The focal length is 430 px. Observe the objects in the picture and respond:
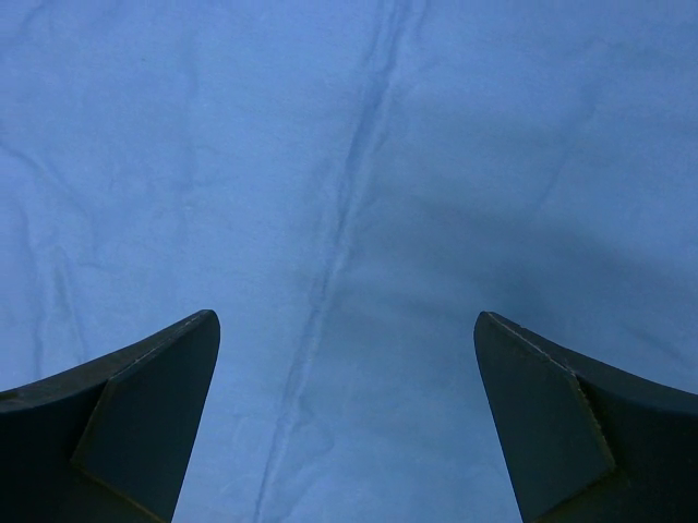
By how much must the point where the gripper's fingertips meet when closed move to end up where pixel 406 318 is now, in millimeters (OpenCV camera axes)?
(35, 13, 86)

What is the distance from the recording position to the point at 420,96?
214 millimetres

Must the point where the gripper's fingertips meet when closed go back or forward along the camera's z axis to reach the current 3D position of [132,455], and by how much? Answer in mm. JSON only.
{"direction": "back", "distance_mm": 58}

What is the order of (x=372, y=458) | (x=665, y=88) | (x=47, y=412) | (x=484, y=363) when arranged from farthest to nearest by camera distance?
1. (x=372, y=458)
2. (x=665, y=88)
3. (x=484, y=363)
4. (x=47, y=412)

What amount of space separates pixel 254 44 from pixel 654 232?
22.3 cm

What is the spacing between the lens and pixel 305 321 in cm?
24.4

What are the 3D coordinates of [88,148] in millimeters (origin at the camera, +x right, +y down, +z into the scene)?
(-149, -64, 245)

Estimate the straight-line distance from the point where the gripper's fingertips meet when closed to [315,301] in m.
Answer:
0.093

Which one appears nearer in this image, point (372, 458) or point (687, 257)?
point (687, 257)

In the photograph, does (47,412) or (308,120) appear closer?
(47,412)

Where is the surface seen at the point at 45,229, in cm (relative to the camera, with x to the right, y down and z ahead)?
(-18.4, -1.9, 25.8)

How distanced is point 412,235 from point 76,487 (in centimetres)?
18.1

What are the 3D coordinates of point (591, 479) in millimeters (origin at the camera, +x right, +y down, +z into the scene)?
(44, 39, 76)

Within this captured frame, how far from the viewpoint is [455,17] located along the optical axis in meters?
0.206

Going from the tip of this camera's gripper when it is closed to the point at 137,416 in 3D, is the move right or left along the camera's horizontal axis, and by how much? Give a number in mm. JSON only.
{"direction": "left", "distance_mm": 43}

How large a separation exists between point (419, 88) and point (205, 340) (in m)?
0.158

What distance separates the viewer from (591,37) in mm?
199

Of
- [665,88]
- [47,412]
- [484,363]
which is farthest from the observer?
[665,88]

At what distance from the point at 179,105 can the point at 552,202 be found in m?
0.203

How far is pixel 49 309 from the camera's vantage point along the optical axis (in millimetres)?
268

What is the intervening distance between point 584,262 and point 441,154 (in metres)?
0.091

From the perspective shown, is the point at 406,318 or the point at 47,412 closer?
the point at 47,412

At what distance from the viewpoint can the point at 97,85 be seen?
23.7cm

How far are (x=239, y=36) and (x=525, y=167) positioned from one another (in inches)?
6.35

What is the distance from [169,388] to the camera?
11.0 cm

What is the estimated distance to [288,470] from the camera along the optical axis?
0.263 metres

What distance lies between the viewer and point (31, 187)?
0.837 ft
